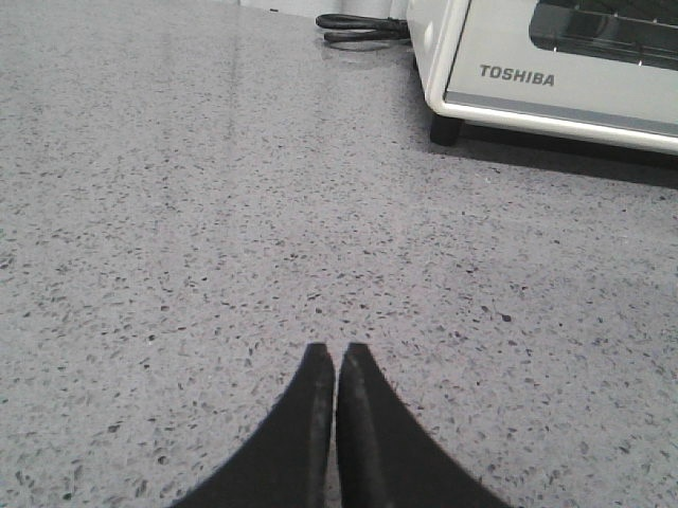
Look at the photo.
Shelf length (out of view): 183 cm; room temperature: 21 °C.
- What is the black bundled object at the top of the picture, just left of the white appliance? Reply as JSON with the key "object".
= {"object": "power cord"}
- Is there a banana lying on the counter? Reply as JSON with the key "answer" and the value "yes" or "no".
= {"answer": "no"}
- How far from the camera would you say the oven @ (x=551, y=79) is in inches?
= 11.0
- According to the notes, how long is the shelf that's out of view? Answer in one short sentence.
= The shelf is 183 cm long.
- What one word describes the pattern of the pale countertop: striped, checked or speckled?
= Speckled
